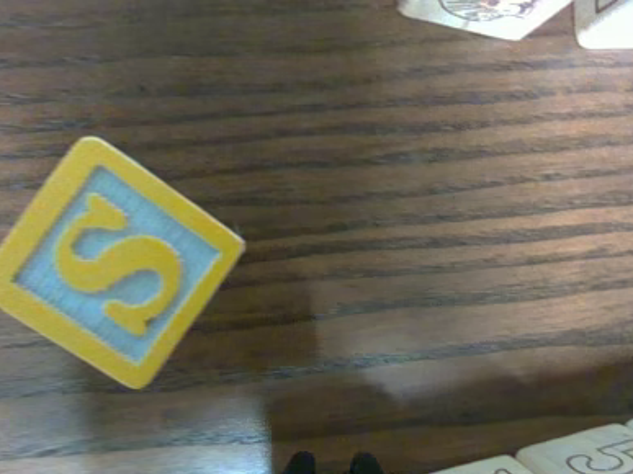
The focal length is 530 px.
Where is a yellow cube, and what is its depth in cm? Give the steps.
Pixel: (115, 259)
Edge pixels: (29, 207), (190, 322)
Span in pixels = √((190 − 29)² + (322 − 207)²) = 198 px
Actual span ≈ 2.9 cm
Depth = focal length × actual span ÷ span in pixels = 530 × 2.9 ÷ 198 = 7.8 cm
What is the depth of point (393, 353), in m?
0.12
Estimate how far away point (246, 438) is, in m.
0.12
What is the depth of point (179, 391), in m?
0.12
